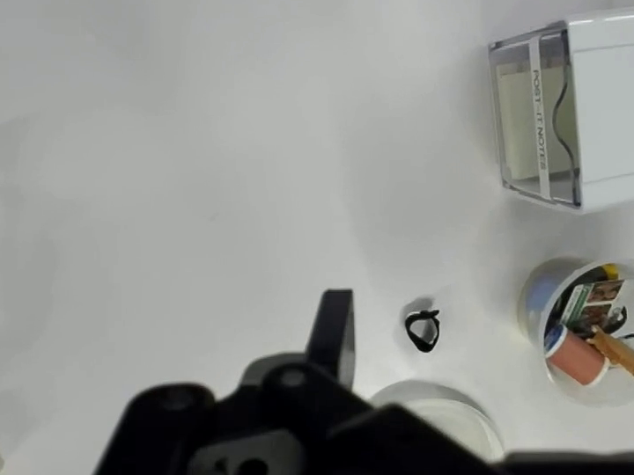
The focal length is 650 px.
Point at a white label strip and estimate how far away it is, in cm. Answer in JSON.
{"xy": [534, 43], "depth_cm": 39.4}
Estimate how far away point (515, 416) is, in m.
0.560
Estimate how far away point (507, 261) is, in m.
0.532
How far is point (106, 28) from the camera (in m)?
0.436
